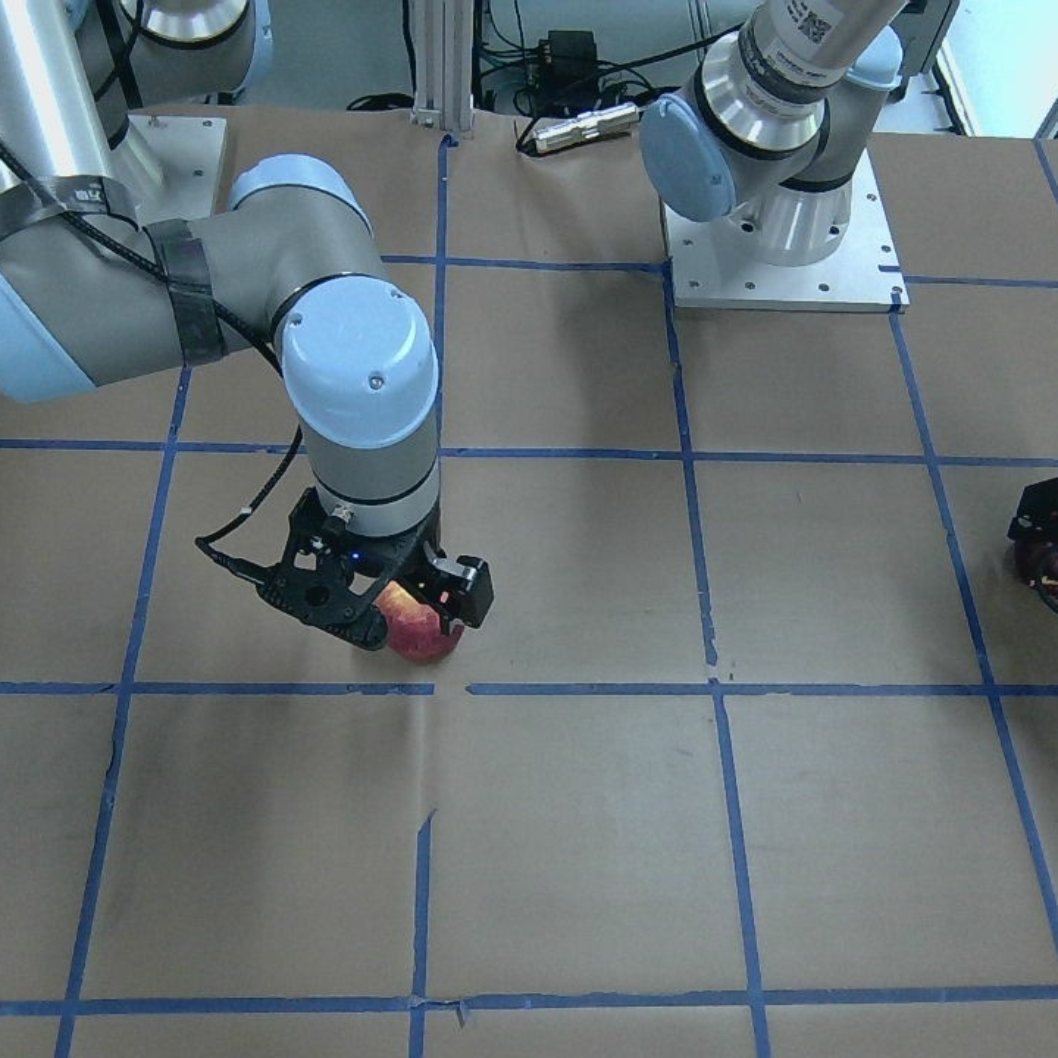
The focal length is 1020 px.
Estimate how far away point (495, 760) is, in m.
0.825
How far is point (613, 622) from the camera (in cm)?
89.1
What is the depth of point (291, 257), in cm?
55.3
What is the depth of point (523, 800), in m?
0.810
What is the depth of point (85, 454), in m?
0.946
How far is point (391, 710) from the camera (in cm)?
84.0
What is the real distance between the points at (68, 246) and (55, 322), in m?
0.040
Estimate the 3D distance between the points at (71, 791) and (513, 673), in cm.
36.0
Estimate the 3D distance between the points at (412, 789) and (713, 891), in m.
0.244
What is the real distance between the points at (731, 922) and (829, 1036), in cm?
10.0
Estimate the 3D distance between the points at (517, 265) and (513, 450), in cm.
23.7
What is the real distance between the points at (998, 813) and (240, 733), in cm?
61.4
